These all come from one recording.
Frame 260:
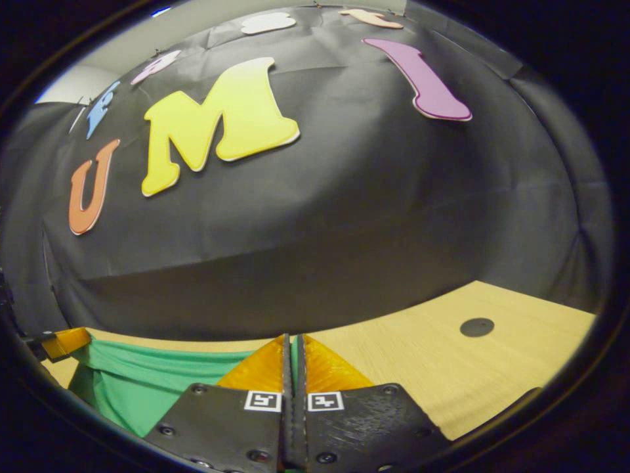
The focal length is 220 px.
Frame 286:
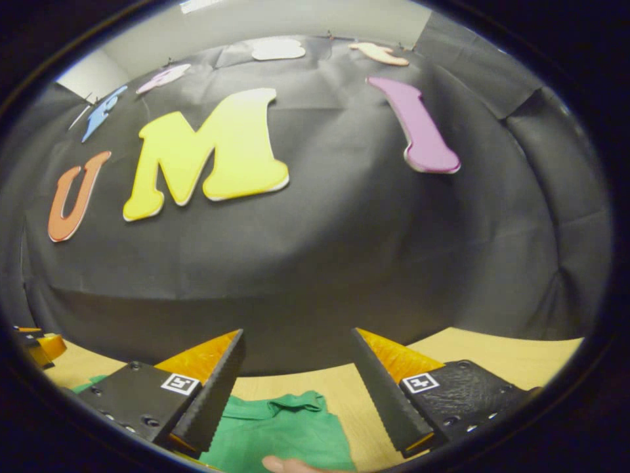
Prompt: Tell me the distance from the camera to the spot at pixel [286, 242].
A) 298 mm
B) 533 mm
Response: A)

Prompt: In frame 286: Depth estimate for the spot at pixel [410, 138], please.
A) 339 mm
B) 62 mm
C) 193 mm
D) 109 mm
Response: A)

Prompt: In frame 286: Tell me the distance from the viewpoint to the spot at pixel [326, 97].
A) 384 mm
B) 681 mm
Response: A)

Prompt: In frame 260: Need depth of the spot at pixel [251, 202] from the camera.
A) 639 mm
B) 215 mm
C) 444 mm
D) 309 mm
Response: D)

